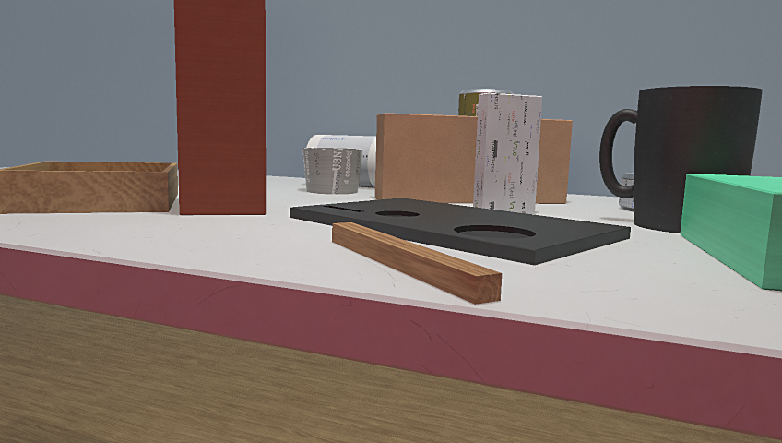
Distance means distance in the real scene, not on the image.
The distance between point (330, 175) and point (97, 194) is 243 millimeters.
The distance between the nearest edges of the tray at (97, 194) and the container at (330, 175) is 132 millimeters.
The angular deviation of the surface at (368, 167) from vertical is 10 degrees.
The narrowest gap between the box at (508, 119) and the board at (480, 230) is 13 millimeters.
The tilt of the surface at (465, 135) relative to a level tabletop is 90 degrees.
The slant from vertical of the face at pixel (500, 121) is 0 degrees.
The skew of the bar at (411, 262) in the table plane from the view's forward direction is 29 degrees.
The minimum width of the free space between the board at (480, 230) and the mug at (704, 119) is 52 millimeters.
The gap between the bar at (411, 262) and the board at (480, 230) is 28 millimeters.
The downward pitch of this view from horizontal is 8 degrees.
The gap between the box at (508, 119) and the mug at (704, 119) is 49 millimeters.
